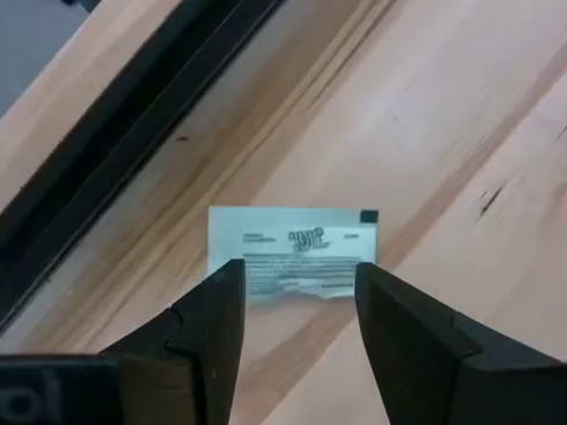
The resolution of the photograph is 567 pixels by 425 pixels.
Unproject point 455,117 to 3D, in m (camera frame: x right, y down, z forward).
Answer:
(0.067, -0.037, 0.151)

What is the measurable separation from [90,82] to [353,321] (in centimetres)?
13.1

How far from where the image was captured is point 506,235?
15.7 centimetres

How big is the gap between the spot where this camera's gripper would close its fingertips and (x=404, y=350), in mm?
37

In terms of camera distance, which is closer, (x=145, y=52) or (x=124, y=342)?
(x=124, y=342)

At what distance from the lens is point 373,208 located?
0.491 feet

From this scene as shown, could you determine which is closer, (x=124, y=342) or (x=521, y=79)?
(x=124, y=342)

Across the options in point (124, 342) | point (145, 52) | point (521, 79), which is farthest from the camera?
point (521, 79)

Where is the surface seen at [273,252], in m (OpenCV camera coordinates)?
(-0.004, 0.015, 0.147)

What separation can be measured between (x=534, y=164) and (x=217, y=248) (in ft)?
0.429

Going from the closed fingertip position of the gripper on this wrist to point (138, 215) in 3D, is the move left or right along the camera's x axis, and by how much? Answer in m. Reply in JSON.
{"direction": "left", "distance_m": 0.060}

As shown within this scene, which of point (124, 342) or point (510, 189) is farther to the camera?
point (510, 189)

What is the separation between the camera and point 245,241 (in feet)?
0.476

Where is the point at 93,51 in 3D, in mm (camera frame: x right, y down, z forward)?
(-65, -55, 128)

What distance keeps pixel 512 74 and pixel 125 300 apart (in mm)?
174

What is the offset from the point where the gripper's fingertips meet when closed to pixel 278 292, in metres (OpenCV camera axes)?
(-0.009, 0.011, 0.038)

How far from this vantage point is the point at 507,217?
0.157 m

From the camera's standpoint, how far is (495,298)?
159 mm

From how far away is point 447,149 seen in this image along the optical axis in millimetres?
151

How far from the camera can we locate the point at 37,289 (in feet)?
0.452

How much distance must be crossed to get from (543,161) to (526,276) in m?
0.048

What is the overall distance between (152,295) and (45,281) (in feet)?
0.130

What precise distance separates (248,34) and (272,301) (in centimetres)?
10.1

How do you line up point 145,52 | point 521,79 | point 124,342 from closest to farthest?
1. point 124,342
2. point 145,52
3. point 521,79

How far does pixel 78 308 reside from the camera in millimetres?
140

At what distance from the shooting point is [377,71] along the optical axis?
14.6 centimetres

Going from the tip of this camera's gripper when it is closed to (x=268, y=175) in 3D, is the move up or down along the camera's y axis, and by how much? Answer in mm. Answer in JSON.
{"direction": "up", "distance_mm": 34}
